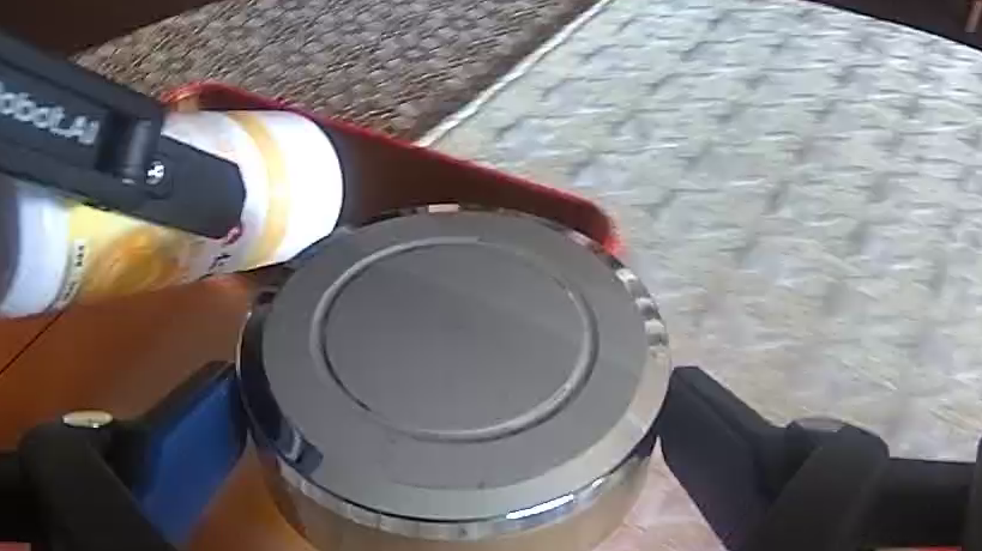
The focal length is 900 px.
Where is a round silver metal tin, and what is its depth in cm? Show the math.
Location: (455, 362)
Opposite edges: (258, 450), (667, 342)
Span in the image = √((667 − 258)² + (450 − 342)²) = 423 px
Actual span ≈ 5.6 cm
Depth = focal length × actual span ÷ span in the image = 900 × 5.6 ÷ 423 = 11.9 cm
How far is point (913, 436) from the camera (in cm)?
29.2
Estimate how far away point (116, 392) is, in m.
0.293
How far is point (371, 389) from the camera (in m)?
0.112
